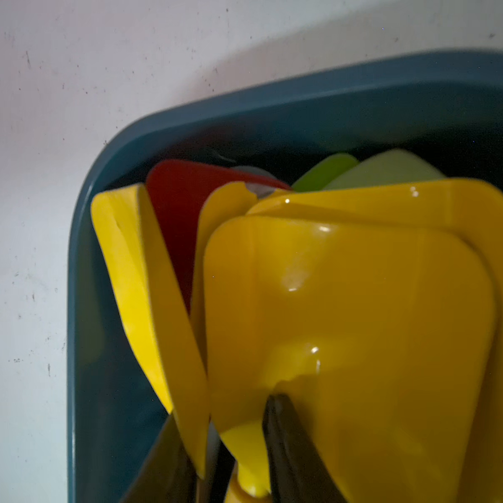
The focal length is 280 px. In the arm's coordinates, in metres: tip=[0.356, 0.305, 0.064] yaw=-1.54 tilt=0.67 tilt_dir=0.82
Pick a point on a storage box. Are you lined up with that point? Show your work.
Storage box: at (81, 305)
Going straight down, the gripper lands at: (240, 411)
Gap right in the picture ≈ -0.073 m
Gap up in the picture ≈ 0.028 m
Picture right, in the arm's axes = (cos(yaw), sin(yaw)) = (cos(-1.54), sin(-1.54)) = (0.031, -1.000)
Picture up, in the arm's axes = (-sin(yaw), cos(yaw)) = (1.000, 0.031)
Move = gap right · picture right + gap up · picture up = -0.073 · (0.031, -1.000) + 0.028 · (1.000, 0.031) = (0.026, 0.074) m
New position = tip + move = (0.356, 0.305) + (0.026, 0.074) = (0.382, 0.379) m
Length of the move = √(0.026² + 0.074²) = 0.078 m
Lined up (within 0.02 m)? 0.078 ≥ 0.02, so no
